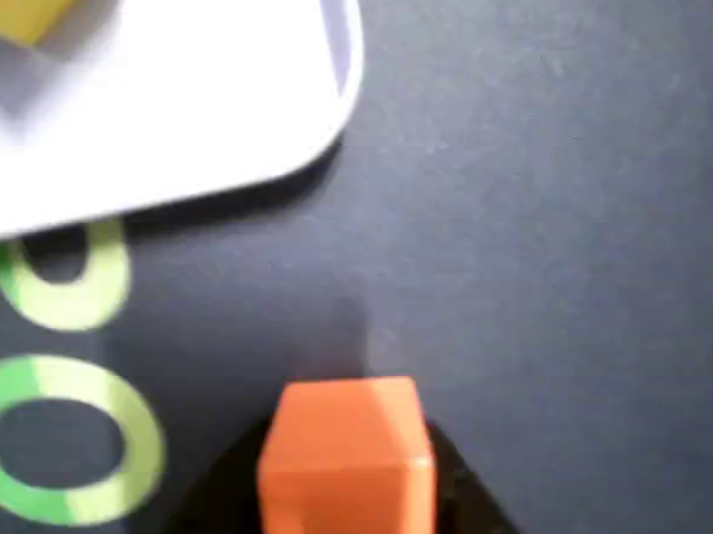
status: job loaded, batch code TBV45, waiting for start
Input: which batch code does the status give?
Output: it's TBV45
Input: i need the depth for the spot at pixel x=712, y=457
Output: 99 millimeters
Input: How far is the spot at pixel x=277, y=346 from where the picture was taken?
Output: 87 millimeters
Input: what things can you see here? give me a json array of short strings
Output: ["white tray", "orange block", "yellow object", "green rings", "dark surface", "gripper fingers"]
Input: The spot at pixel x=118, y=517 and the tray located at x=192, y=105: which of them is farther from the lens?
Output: The spot at pixel x=118, y=517
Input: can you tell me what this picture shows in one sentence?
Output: a blurry close-up of an orange block at the bottom edge, over a dark surface with green ring shapes on the left and part of a white tray with something yellow in it at the top left.
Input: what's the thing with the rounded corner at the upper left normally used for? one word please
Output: holding
